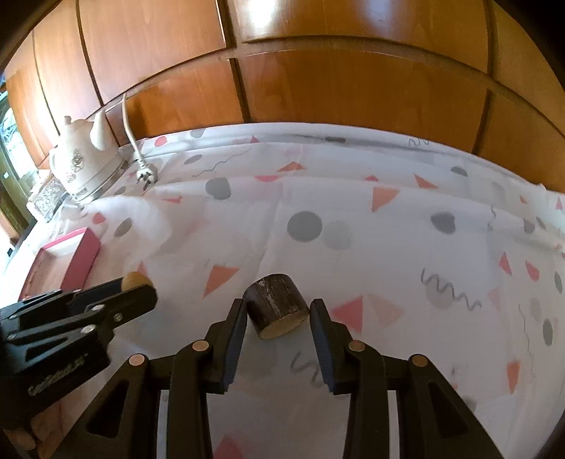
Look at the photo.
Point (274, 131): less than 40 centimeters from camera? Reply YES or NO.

YES

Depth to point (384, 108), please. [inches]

Looks like 9.2 inches.

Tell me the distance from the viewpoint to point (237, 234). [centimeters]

Depth: 19.2 centimeters.

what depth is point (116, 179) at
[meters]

0.339 meters.

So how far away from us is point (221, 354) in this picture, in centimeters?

I'd say 7.3 centimeters.

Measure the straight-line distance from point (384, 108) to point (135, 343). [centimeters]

~38.9 centimeters

